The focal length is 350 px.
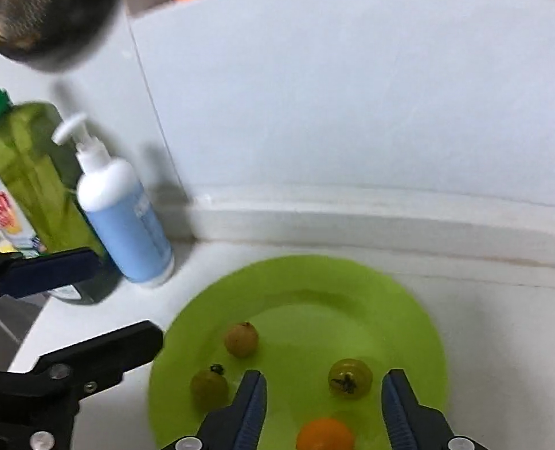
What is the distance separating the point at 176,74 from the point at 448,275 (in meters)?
0.302

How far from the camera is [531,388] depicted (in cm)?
18.9

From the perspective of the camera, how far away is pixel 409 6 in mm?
199

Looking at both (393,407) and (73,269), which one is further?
(73,269)

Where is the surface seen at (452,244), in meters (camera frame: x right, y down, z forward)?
(0.159, 0.014, 0.297)

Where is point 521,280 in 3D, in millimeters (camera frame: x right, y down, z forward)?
(224, 44, 267)

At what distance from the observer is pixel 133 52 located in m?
0.277

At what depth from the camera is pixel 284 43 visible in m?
0.245

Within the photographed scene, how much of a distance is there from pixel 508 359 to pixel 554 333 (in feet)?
0.185

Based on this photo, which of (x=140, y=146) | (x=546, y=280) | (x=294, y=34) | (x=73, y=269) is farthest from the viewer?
(x=140, y=146)

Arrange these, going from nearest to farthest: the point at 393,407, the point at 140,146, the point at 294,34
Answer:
the point at 393,407 < the point at 294,34 < the point at 140,146

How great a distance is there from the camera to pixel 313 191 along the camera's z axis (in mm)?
326

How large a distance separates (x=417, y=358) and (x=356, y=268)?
94 millimetres

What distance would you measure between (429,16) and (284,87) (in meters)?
0.124

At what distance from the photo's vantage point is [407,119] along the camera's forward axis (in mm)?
256

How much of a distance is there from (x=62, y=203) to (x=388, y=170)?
296mm

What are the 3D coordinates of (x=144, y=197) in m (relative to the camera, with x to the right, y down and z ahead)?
(-0.123, -0.029, 0.310)

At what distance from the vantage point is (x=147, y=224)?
1.027ft

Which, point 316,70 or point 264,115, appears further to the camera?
point 264,115

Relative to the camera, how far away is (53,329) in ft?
1.094

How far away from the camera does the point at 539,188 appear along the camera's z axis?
24.6cm

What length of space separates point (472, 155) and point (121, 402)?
1.167 feet

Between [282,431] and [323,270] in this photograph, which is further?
[323,270]
